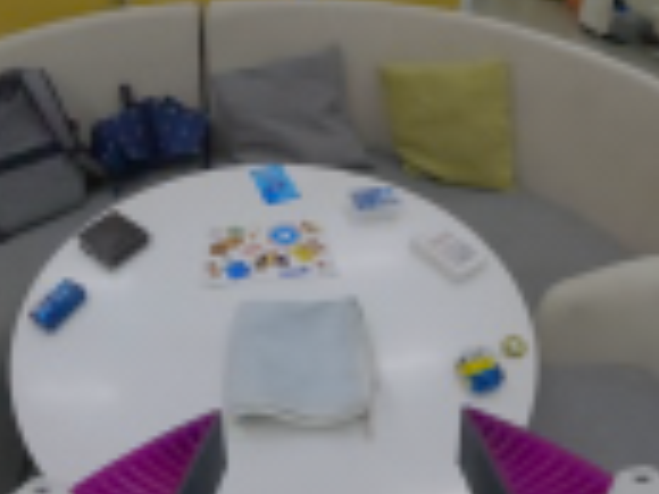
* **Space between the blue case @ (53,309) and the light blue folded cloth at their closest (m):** 0.250
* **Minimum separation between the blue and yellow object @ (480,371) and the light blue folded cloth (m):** 0.115
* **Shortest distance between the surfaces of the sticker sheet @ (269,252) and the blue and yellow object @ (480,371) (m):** 0.261
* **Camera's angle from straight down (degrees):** 50
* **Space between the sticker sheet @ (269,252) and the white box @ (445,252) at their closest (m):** 0.146
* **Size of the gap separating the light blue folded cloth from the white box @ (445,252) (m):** 0.170
